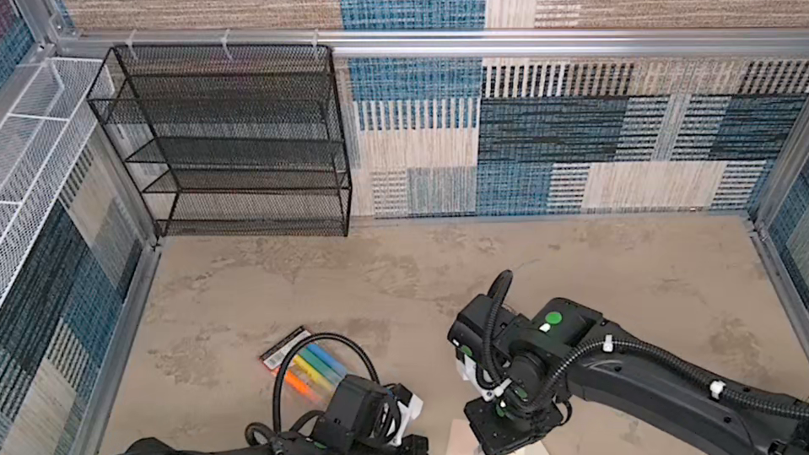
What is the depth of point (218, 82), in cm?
102.9
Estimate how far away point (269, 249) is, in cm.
118.9
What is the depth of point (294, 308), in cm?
111.7
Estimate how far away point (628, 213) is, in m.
1.260
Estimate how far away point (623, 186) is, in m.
1.217
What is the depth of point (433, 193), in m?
1.216
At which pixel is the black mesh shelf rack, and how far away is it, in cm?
(217, 139), 111.2 cm
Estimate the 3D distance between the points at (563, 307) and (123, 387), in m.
0.756
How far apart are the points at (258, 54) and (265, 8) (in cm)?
6.5
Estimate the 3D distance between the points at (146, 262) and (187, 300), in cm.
18.1
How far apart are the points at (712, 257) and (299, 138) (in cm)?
78.1
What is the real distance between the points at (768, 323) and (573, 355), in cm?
68.3
